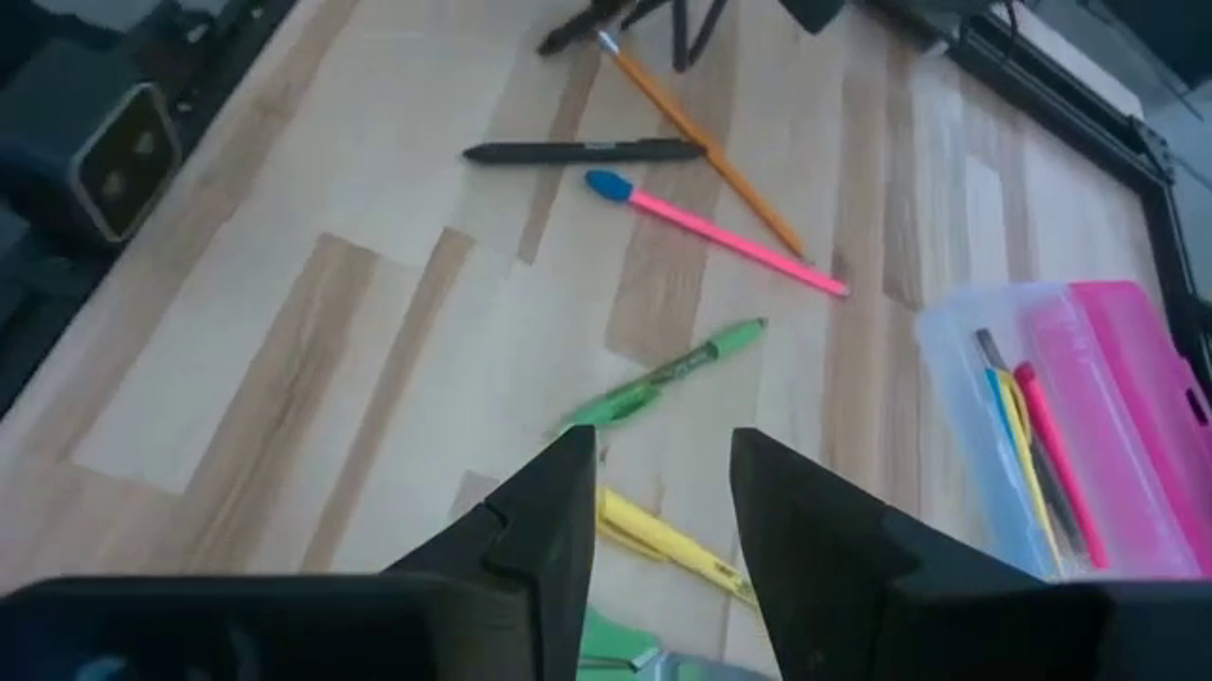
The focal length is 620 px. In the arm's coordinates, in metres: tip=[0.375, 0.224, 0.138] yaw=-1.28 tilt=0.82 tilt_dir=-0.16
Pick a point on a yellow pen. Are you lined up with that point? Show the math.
Yellow pen: pixel (667, 543)
Spot straight below the gripper: (465, 517)
Error right in the image ≈ 0.086 m
Error up in the image ≈ -0.008 m
Image right, in the arm's axes = (cos(yaw), sin(yaw)) = (cos(-1.28), sin(-1.28)) = (0.287, -0.958)
Image up, in the arm's axes = (-sin(yaw), cos(yaw)) = (0.958, 0.287)
Move = error right × image right + error up × image up = 0.086 × (0.287, -0.958) + (-0.008) × (0.958, 0.287) = (0.017, -0.085) m
New position = tip + move = (0.375, 0.224) + (0.017, -0.085) = (0.392, 0.139) m
Length of the move = √(0.017² + (-0.085)²) = 0.087 m
Lined up (within 0.02 m)? 0.087 ≥ 0.02, so no
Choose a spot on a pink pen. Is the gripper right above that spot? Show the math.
Pink pen: pixel (718, 229)
Spot straight below the gripper: (465, 517)
Error right in the image ≈ 0.127 m
Error up in the image ≈ 0.160 m
Image right, in the arm's axes = (cos(yaw), sin(yaw)) = (cos(-1.28), sin(-1.28)) = (0.287, -0.958)
Image up, in the arm's axes = (-sin(yaw), cos(yaw)) = (0.958, 0.287)
Move = error right × image right + error up × image up = 0.127 × (0.287, -0.958) + 0.160 × (0.958, 0.287) = (0.190, -0.076) m
New position = tip + move = (0.375, 0.224) + (0.190, -0.076) = (0.565, 0.148) m
Length of the move = √(0.190² + (-0.076)²) = 0.205 m
Lined up (within 0.02 m)? 0.205 ≥ 0.02, so no
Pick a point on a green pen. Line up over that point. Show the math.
Green pen: pixel (667, 381)
Spot straight below the gripper: (465, 517)
Error right in the image ≈ 0.091 m
Error up in the image ≈ 0.068 m
Image right, in the arm's axes = (cos(yaw), sin(yaw)) = (cos(-1.28), sin(-1.28)) = (0.287, -0.958)
Image up, in the arm's axes = (-sin(yaw), cos(yaw)) = (0.958, 0.287)
Move = error right × image right + error up × image up = 0.091 × (0.287, -0.958) + 0.068 × (0.958, 0.287) = (0.091, -0.068) m
New position = tip + move = (0.375, 0.224) + (0.091, -0.068) = (0.466, 0.156) m
Length of the move = √(0.091² + (-0.068)²) = 0.114 m
Lined up before the move (within 0.02 m)? 0.114 ≥ 0.02, so no
